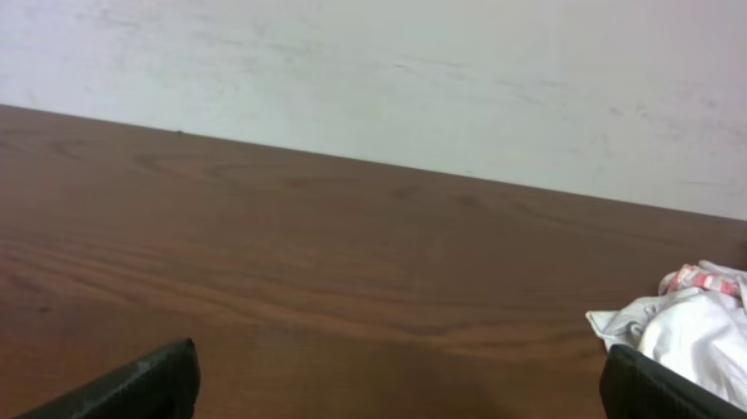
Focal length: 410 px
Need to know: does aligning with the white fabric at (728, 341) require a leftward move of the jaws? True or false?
false
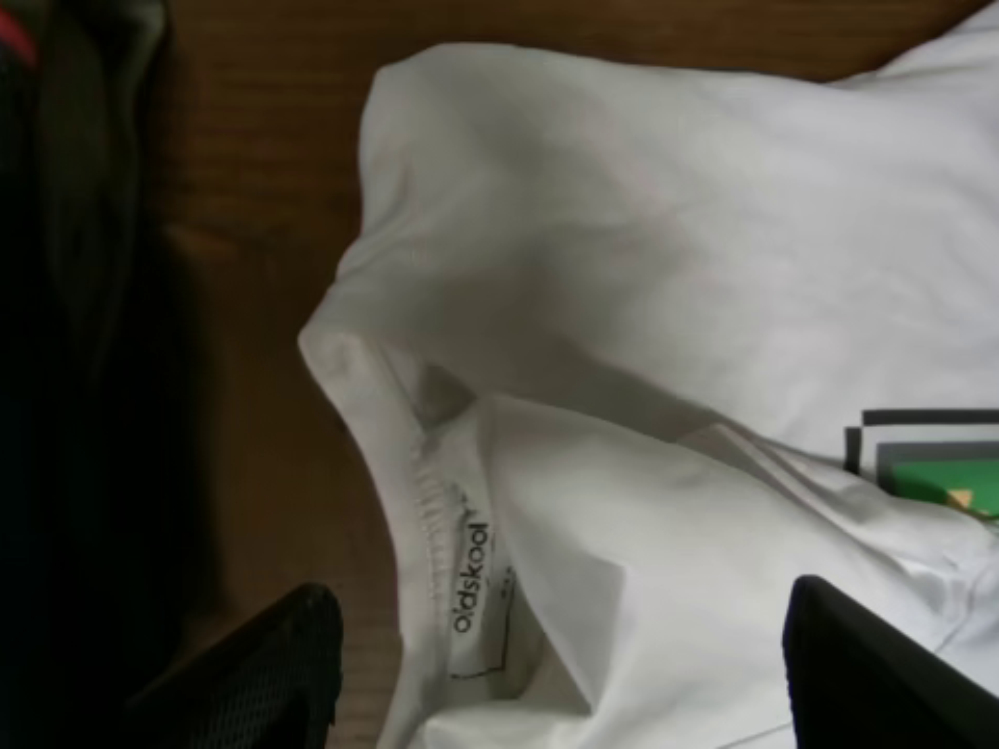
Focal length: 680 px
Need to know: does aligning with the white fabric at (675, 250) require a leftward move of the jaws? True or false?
false
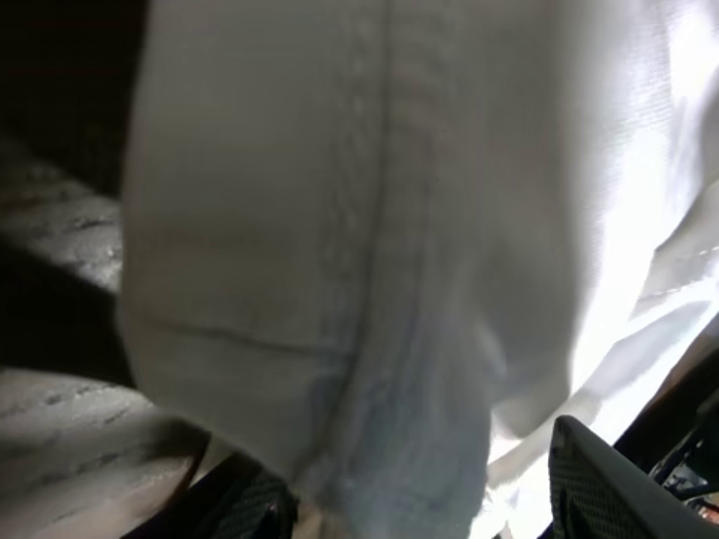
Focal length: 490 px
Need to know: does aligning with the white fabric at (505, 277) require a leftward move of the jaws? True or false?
false
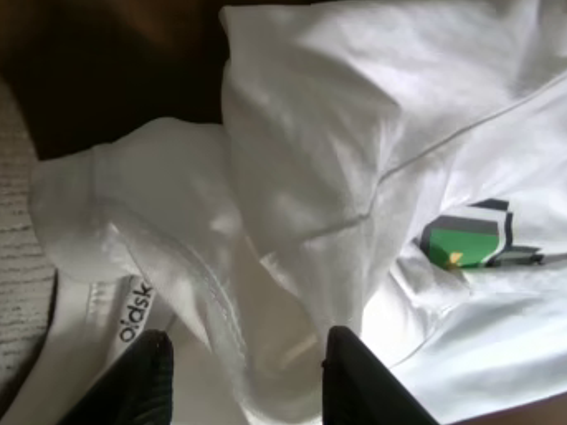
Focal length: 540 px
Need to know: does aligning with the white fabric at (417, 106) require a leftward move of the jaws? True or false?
false
